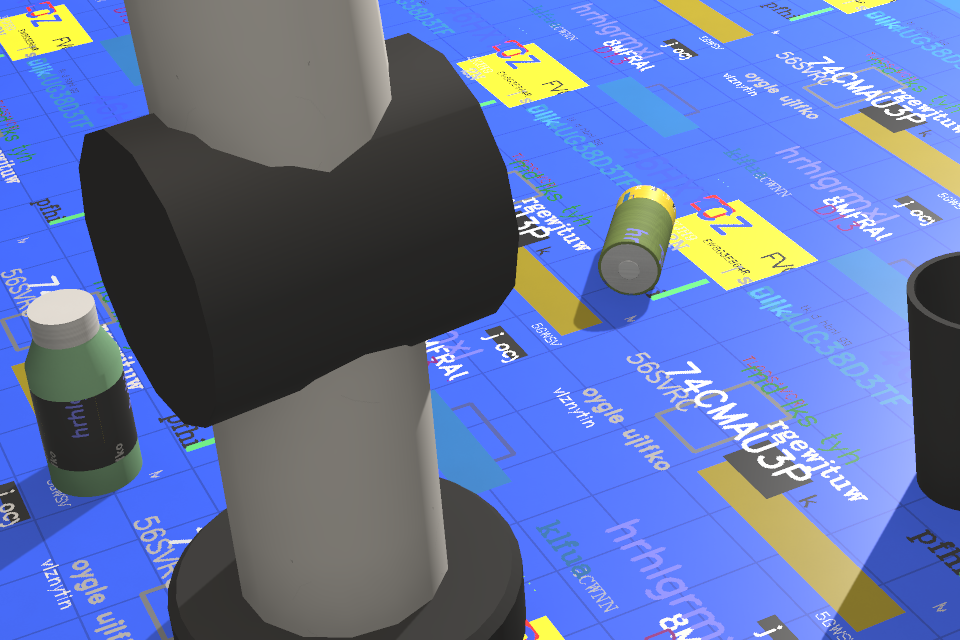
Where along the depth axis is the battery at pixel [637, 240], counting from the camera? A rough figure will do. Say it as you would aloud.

Ninety-six centimetres

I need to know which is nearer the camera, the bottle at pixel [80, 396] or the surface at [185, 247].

The surface at [185, 247]

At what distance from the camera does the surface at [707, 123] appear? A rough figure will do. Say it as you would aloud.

One hundred fourteen centimetres

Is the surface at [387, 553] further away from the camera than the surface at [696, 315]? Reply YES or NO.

NO

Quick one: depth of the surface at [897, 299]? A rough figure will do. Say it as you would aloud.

Ninety-six centimetres

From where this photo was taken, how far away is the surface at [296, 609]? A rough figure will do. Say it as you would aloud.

Seventy-two centimetres

